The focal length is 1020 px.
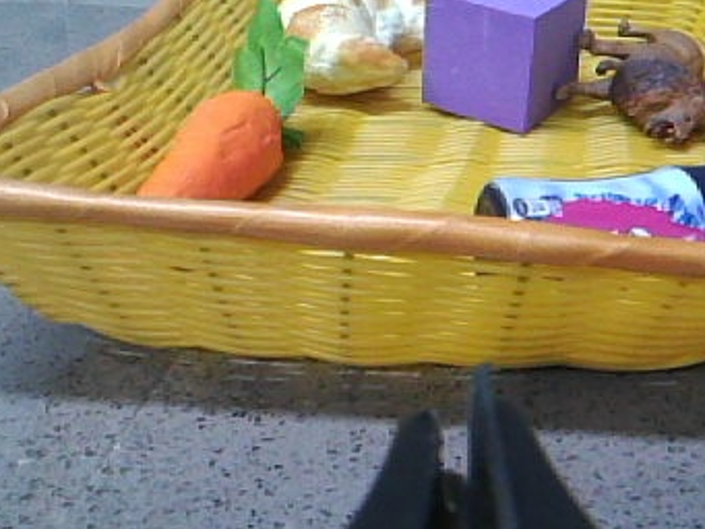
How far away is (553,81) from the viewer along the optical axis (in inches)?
19.03

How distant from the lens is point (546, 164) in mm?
450

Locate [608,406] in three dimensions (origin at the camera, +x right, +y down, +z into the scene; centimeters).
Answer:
(7.4, 4.1, 29.0)

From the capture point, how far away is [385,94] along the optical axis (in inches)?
20.66

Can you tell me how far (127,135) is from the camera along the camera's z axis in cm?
41.1

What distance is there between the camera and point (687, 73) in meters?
0.46

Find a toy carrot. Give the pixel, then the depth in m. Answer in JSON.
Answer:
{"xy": [211, 145], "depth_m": 0.388}

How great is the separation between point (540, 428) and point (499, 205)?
0.06m

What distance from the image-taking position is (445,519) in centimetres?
9.2

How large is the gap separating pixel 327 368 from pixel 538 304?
3.02 inches

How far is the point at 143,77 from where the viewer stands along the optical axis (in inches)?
17.51

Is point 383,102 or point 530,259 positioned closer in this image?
point 530,259

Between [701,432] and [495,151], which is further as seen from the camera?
[495,151]

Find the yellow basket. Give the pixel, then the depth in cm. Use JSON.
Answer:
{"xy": [412, 277], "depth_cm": 26.0}

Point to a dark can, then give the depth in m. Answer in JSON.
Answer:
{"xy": [629, 205], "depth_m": 0.289}

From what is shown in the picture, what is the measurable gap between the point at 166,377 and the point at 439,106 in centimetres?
23.9

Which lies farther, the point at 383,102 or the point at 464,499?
the point at 383,102

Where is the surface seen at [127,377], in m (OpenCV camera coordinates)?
(-0.067, 0.033, 0.317)

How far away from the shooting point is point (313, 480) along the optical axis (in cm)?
26.8

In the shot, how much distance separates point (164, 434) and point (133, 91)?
188mm
